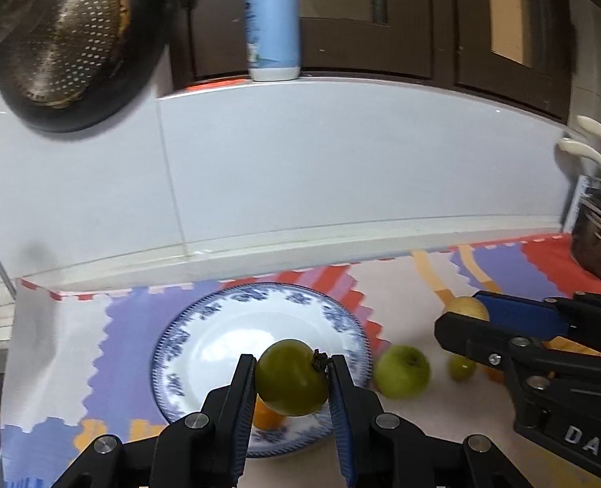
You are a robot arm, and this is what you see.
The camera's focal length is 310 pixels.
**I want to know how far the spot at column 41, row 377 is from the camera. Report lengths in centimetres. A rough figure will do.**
25 centimetres

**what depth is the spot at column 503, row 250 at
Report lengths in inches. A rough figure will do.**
18 inches

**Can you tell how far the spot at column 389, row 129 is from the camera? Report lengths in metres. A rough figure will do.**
0.35 metres

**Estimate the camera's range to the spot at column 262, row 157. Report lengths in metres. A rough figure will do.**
0.34 metres

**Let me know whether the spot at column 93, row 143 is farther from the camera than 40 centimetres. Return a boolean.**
False

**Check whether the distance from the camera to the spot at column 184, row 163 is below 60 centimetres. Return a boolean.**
True

